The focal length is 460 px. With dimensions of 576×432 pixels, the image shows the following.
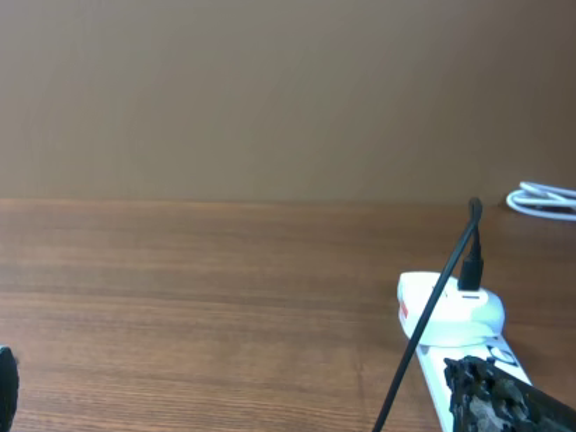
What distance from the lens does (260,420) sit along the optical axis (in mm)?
311

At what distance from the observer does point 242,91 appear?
0.583 meters

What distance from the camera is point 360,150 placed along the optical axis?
622 mm

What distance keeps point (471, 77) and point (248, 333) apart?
42.3cm

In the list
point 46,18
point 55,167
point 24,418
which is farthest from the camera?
point 55,167

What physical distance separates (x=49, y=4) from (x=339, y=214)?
45.6 centimetres

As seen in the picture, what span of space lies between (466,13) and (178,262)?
0.441 meters

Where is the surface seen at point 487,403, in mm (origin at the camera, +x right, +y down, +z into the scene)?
(36, 34, 87)

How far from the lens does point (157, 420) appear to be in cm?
30.4

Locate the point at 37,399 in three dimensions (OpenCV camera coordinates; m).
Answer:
(-0.183, 0.134, 0.312)

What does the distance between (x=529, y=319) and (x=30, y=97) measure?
63.5cm

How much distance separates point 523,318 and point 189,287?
1.023 ft

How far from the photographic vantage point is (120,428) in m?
0.296

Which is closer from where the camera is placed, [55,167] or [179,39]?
[179,39]

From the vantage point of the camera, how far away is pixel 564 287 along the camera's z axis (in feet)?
1.586

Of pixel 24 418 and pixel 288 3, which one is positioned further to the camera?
pixel 288 3

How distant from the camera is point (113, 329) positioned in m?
0.387

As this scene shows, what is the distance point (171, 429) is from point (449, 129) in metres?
0.496

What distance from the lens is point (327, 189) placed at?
645 mm

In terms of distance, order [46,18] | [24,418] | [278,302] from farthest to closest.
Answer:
[46,18]
[278,302]
[24,418]

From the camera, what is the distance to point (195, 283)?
457 mm

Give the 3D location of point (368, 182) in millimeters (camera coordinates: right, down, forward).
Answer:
(109, -46, 643)

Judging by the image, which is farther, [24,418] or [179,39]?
[179,39]
